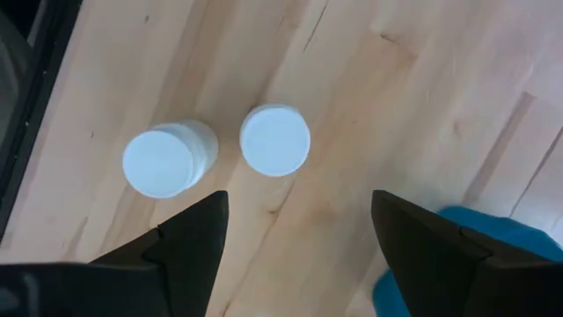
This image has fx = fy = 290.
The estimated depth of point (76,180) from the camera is 8.4 inches.
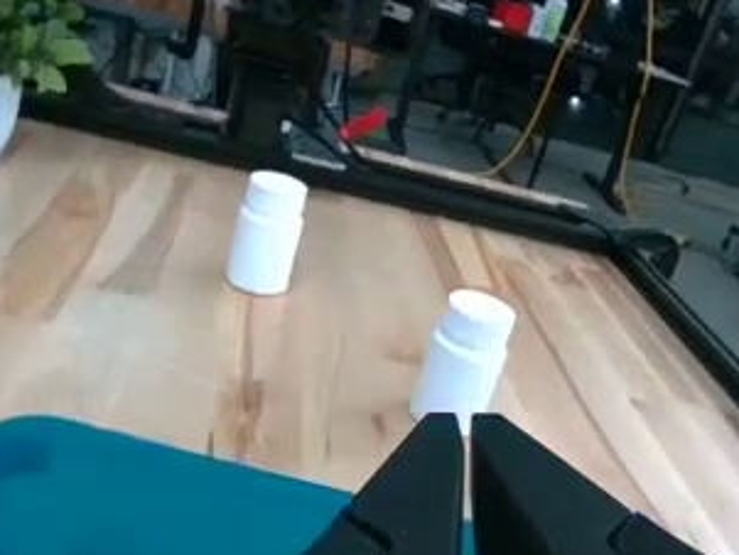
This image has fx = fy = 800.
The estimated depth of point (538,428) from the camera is 17.6 inches.
